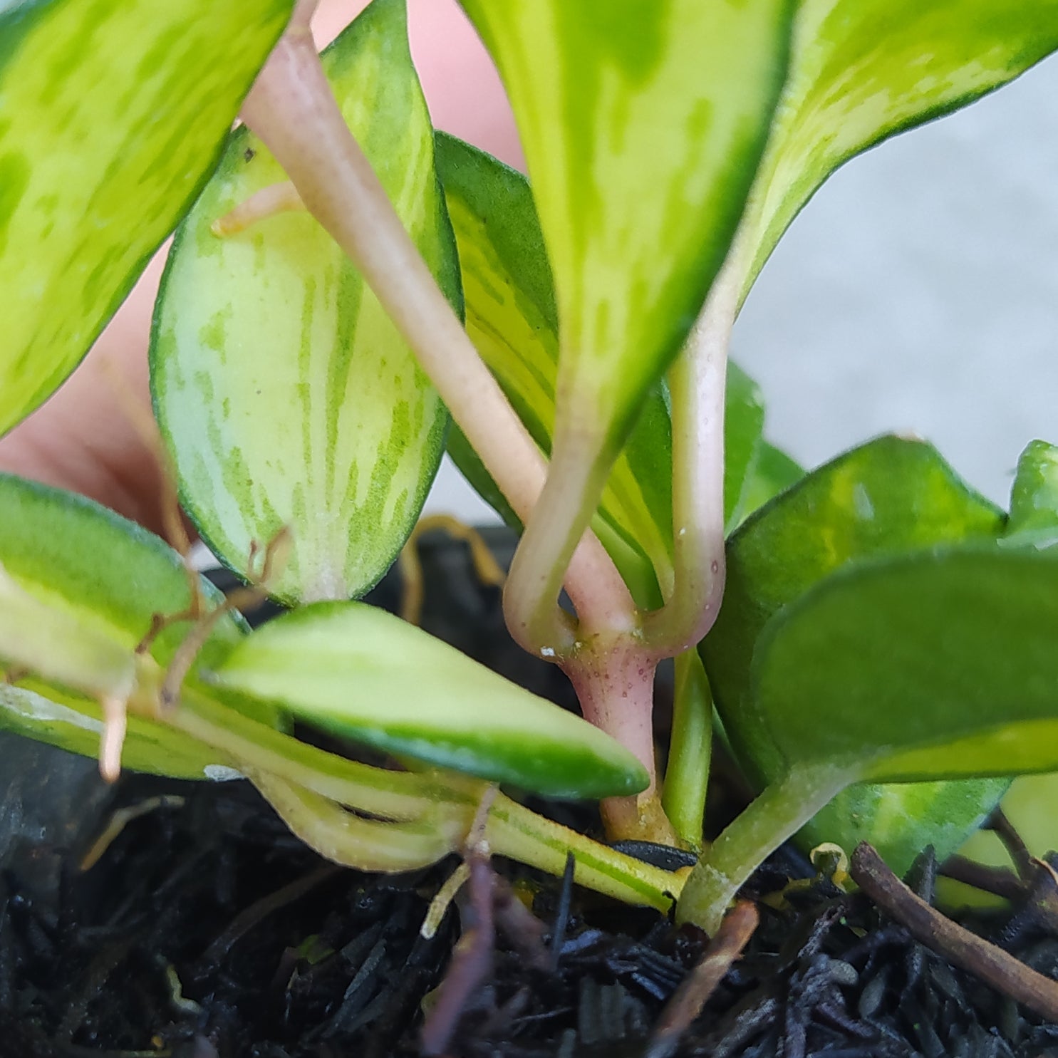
Of the variegated leaf @ (536, 359) and the thin stem @ (403, 281), the camera is farther from the variegated leaf.
From the viewpoint of this photo, the leaf underside @ (422, 700) is 8.5 cm away.
The distance from the camera to the brown stem @ (628, 722) comes out to 11.5 cm.
